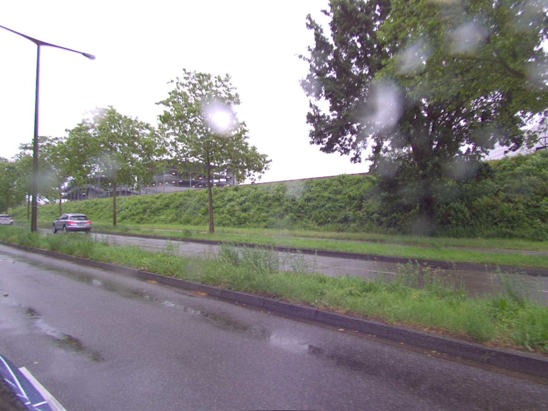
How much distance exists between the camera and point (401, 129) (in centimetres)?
1802

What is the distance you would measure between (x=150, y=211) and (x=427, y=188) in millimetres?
45084

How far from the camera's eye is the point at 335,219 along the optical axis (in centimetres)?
3038

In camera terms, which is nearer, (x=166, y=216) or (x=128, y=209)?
(x=166, y=216)

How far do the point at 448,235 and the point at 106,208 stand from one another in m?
69.4

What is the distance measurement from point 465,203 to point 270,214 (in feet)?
60.3

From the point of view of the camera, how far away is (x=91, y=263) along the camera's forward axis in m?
9.73

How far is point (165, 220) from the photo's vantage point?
48103 millimetres

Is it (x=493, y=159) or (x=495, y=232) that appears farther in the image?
(x=493, y=159)

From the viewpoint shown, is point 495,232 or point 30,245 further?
point 495,232

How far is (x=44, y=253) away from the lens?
41.6 feet

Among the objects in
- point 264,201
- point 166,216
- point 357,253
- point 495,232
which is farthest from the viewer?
point 166,216

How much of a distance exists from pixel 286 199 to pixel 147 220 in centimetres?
2487

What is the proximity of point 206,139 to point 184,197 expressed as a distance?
35499mm

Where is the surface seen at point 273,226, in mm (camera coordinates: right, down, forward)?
(-28, 1967, 33352)

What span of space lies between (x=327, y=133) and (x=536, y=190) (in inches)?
553

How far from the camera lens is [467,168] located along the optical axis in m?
22.6

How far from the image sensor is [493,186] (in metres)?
22.5

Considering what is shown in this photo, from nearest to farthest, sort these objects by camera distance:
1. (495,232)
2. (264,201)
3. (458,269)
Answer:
(458,269), (495,232), (264,201)

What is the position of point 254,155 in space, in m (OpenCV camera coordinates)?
(-1.25, -3.17, 22.20)

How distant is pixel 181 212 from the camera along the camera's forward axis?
48487mm

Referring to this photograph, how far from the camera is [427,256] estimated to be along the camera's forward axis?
11.6 metres

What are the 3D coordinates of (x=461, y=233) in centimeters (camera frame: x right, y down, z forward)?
(1194, 174, 2137)
